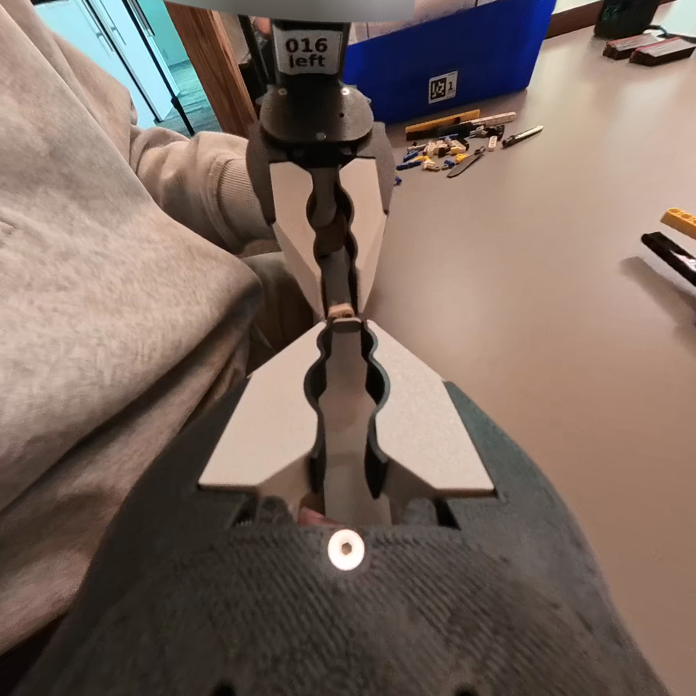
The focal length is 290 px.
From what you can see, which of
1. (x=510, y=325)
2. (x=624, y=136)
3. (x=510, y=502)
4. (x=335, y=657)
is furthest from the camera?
(x=624, y=136)

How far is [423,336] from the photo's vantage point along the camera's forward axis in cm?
21.4

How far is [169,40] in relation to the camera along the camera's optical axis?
4165 millimetres

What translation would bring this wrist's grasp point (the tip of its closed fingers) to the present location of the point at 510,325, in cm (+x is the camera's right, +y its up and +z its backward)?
(11.3, 0.1, -5.1)

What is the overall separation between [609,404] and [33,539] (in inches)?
11.57

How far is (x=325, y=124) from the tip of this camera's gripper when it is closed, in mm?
130

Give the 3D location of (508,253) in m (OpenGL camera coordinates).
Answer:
(0.135, 0.079, -0.246)

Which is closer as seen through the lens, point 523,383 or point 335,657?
point 335,657

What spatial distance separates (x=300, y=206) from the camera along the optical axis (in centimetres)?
17.3

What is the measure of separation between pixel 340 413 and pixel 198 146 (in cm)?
30.3

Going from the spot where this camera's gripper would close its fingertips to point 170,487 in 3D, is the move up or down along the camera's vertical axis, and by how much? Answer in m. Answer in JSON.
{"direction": "down", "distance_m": 0.045}

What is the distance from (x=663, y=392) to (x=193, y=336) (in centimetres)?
26.6

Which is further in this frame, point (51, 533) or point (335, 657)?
point (51, 533)

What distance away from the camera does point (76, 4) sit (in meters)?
3.05

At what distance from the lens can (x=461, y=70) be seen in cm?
41.8

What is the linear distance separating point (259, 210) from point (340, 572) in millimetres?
317

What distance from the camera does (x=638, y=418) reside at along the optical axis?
0.15 m

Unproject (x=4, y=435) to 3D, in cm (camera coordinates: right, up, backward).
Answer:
(-12.5, -3.2, -10.6)

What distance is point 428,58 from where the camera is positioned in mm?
404

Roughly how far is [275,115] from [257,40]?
1.51 m

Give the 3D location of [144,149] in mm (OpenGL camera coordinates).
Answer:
(-219, 214, -314)

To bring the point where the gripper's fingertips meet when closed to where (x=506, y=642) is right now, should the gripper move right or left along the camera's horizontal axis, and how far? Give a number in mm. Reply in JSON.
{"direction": "right", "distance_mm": 22}

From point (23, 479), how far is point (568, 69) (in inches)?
29.98

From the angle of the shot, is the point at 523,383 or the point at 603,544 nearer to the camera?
the point at 603,544

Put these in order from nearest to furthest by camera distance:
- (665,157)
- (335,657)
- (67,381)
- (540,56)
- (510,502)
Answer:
(335,657), (510,502), (67,381), (665,157), (540,56)

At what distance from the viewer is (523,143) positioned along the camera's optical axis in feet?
1.15

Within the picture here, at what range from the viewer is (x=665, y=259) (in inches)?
7.82
